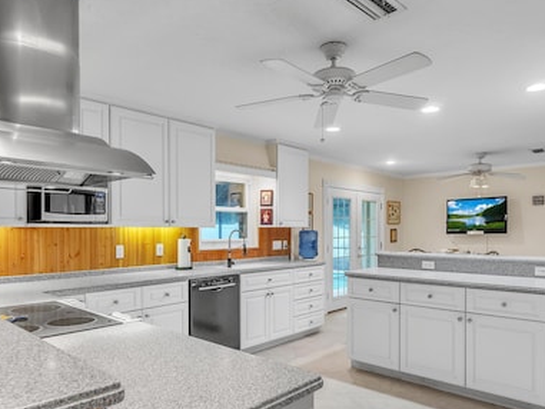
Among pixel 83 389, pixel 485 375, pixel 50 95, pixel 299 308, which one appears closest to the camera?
pixel 83 389

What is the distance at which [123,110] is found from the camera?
380cm

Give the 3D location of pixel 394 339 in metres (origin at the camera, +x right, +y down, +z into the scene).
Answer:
(1.04, 1.16, 3.62)

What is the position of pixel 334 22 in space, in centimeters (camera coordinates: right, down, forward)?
(32, -95, 237)

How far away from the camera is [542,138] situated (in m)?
5.29

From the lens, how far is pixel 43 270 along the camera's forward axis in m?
3.51

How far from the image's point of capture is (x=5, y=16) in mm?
1900

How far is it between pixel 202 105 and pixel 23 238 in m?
1.81

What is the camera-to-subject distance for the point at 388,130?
4901 millimetres

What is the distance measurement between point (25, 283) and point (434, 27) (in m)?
3.29

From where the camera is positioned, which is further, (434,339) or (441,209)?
(441,209)

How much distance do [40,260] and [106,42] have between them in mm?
1883

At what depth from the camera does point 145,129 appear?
3.96 m

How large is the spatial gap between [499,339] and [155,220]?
9.78 feet

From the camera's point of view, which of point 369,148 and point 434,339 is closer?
point 434,339

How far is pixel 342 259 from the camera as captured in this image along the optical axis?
23.1 feet

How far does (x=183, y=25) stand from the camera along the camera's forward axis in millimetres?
2432

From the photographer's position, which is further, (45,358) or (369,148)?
(369,148)

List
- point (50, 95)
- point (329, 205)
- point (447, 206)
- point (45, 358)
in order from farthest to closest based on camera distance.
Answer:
point (447, 206)
point (329, 205)
point (50, 95)
point (45, 358)

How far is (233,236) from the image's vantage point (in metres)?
5.23

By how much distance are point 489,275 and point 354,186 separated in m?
3.88

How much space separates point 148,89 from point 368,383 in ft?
9.77

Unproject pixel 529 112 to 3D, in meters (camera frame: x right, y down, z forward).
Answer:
(2.42, -0.85, 4.14)
